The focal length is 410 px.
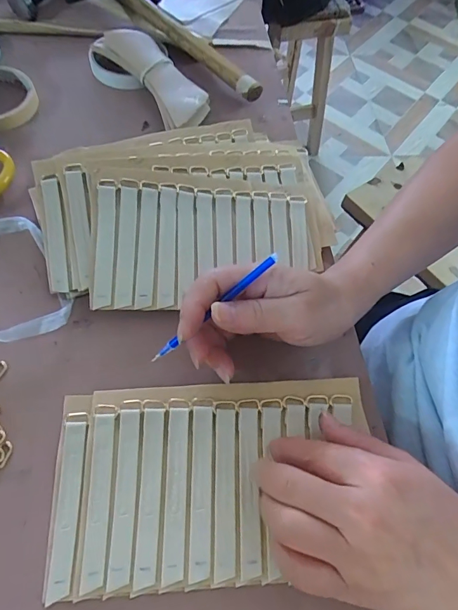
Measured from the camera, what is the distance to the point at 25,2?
47.7cm

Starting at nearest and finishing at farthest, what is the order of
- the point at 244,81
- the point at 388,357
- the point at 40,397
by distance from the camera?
the point at 40,397 → the point at 388,357 → the point at 244,81

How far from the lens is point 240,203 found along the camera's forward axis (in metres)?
0.35

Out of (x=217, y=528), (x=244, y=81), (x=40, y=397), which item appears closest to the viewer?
(x=217, y=528)

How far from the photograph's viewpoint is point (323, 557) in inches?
8.24

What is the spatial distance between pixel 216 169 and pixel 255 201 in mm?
44

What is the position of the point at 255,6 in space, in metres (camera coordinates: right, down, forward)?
(0.036, -0.406, 0.556)

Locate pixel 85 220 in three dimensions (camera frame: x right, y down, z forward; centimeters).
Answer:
(-11.5, -6.7, 32.8)

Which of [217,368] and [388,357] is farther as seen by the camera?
[388,357]

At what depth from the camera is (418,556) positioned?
8.07 inches

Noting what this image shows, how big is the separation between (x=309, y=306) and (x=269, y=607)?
180 millimetres

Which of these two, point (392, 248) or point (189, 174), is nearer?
point (392, 248)

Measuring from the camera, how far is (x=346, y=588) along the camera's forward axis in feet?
0.69

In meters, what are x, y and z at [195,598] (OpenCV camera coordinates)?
(-0.020, 0.173, 0.241)

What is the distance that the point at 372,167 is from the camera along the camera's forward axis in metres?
1.39

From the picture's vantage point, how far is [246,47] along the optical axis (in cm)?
50.1

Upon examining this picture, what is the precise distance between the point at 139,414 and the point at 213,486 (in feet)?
0.22

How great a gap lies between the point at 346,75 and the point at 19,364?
164.8cm

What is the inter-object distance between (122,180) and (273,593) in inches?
12.14

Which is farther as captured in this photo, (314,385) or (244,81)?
(244,81)

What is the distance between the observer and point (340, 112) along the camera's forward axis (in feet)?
4.78

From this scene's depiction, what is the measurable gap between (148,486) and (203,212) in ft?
0.71

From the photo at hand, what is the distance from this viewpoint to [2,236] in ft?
1.14
